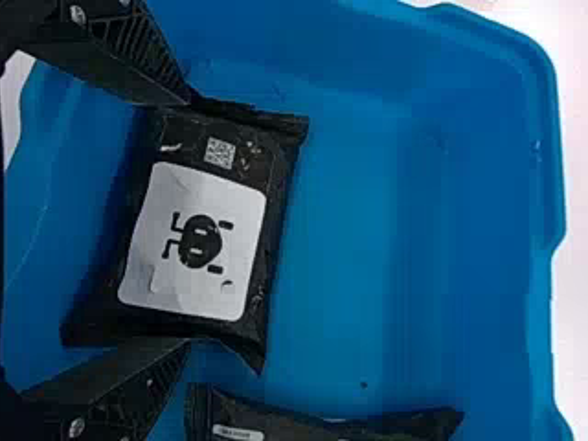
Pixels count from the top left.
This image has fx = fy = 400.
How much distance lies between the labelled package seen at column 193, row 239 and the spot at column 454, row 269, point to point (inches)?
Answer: Measured in 3D, the distance from the labelled package seen at column 193, row 239 to the spot at column 454, row 269 is 6.0 in.
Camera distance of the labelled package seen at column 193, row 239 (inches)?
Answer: The camera sees the labelled package seen at column 193, row 239 at a depth of 7.7 in.
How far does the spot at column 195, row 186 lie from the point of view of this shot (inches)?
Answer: The distance from the camera to the spot at column 195, row 186 is 8.0 in.
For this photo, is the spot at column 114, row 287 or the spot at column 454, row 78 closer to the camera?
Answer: Comparing the spot at column 114, row 287 with the spot at column 454, row 78, the nearer to the camera is the spot at column 114, row 287.
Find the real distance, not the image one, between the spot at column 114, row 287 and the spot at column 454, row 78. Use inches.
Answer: As the crow flies, the spot at column 114, row 287 to the spot at column 454, row 78 is 8.7 in.
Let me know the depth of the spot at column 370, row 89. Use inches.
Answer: From the lens, the spot at column 370, row 89 is about 10.2 in away.
